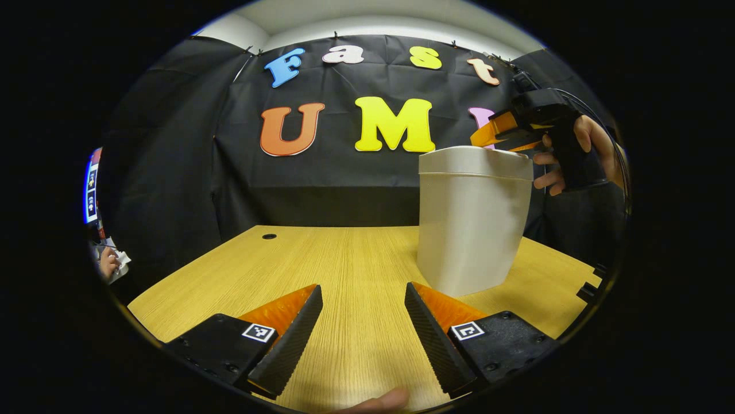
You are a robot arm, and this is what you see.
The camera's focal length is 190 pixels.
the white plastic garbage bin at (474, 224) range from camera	24.0 cm.
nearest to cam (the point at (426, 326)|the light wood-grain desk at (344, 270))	The point at (426, 326).
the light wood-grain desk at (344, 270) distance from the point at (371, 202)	36.8 cm.
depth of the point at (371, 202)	69.7 cm.
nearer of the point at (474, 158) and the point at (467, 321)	The point at (467, 321).
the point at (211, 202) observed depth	61.4 cm.
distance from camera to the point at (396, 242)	56.3 cm.
